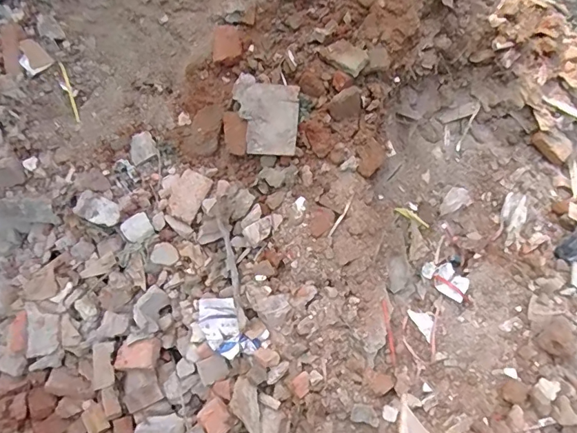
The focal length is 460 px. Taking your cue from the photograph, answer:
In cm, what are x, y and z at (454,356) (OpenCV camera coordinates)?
(48.0, 40.3, 131.9)

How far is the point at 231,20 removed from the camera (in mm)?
1340

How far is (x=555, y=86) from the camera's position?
4.365 ft

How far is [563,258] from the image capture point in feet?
4.49

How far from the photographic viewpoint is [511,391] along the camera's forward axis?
1191 millimetres

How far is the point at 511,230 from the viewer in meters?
1.38

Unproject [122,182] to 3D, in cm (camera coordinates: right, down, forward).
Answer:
(-48.3, -9.9, 132.9)

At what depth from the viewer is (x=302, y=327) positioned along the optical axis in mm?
1198

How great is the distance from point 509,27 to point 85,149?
4.212 feet

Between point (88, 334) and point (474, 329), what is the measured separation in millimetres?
1125

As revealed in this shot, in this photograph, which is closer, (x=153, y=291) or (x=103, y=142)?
(x=153, y=291)

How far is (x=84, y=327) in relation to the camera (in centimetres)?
132.8

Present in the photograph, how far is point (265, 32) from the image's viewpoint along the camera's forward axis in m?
1.34

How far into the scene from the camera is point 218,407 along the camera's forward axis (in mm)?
1201

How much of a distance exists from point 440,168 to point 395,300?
18.09 inches

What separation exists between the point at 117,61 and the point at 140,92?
0.16 m

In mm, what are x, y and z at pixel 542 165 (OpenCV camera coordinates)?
(802, -160, 1440)

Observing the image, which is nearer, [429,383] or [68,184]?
[429,383]

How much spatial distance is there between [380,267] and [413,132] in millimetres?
449

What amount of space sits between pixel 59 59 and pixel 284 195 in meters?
0.87

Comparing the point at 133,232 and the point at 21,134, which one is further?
the point at 21,134
